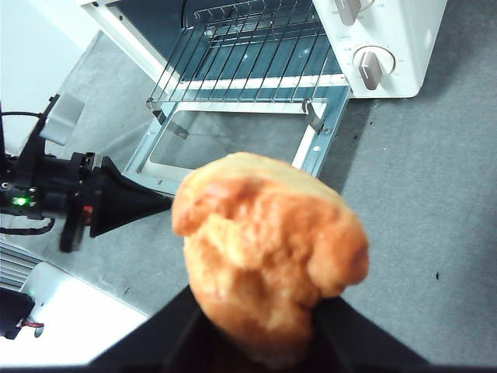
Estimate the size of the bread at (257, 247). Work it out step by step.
True size ≈ 4.5 cm
Edges: (179, 186), (323, 298)
Size in pixels = √((323 - 179)² + (298 - 186)²) = 182 px
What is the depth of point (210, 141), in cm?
50.5
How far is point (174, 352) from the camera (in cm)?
6.9
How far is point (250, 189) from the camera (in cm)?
8.3
